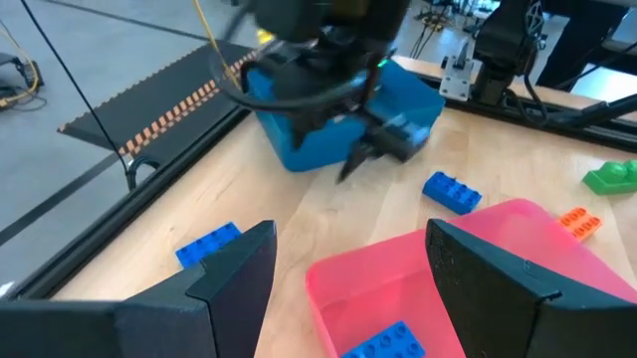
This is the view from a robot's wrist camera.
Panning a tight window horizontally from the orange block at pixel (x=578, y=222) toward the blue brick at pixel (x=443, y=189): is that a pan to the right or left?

Left.

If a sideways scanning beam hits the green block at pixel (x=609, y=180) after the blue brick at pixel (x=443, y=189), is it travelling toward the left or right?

Right.

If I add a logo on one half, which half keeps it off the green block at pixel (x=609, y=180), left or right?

Left.

